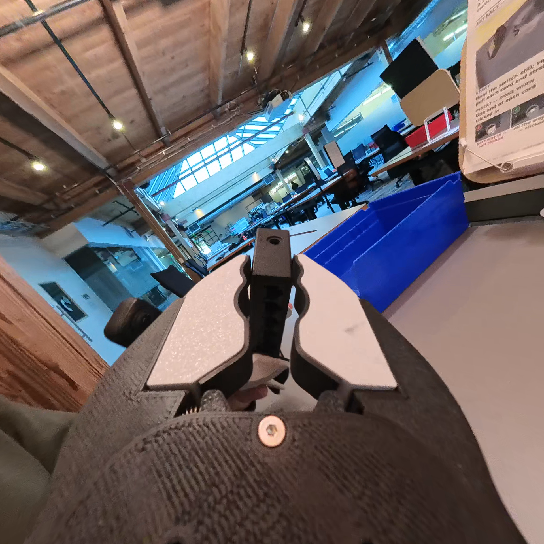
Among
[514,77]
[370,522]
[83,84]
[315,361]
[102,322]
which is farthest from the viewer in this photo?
[102,322]

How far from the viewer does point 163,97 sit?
3894mm

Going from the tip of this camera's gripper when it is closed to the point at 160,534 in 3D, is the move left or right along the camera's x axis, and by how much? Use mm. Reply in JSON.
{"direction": "left", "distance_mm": 18}

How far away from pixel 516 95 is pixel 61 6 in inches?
116.30

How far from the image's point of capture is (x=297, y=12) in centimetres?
386.6

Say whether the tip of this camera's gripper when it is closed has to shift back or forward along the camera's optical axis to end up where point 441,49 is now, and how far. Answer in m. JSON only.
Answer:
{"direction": "forward", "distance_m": 4.702}

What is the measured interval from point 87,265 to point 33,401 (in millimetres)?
5393

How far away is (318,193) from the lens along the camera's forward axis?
10.838 feet

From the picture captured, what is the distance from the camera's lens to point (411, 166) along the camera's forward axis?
1.898m

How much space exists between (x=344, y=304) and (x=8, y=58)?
152.98 inches

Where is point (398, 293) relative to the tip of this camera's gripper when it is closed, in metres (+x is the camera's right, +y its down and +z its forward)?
(0.203, 0.043, 0.221)

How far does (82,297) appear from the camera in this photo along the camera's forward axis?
14.360 ft

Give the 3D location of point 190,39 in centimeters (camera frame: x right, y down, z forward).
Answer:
(-113.8, -325.6, 320.1)

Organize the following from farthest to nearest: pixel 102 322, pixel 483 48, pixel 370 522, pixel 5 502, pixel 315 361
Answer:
pixel 102 322, pixel 483 48, pixel 5 502, pixel 315 361, pixel 370 522

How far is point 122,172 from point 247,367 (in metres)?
5.897

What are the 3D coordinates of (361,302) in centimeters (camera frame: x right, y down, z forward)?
(3.6, 1.2, 9.2)

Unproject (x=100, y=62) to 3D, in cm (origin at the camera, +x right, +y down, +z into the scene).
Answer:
(-206.4, -252.0, 274.2)

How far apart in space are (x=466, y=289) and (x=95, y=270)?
6.120 m

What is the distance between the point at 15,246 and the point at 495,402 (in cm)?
556.3

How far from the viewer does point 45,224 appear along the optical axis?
4267 mm

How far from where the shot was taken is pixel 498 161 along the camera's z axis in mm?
308

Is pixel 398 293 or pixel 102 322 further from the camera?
pixel 102 322

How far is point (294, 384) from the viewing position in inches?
13.00

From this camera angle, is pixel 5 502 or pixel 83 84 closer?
pixel 5 502

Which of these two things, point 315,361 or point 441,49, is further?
point 441,49

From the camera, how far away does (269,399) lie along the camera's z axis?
0.334m

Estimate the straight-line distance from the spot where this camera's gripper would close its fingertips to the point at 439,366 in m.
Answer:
0.222
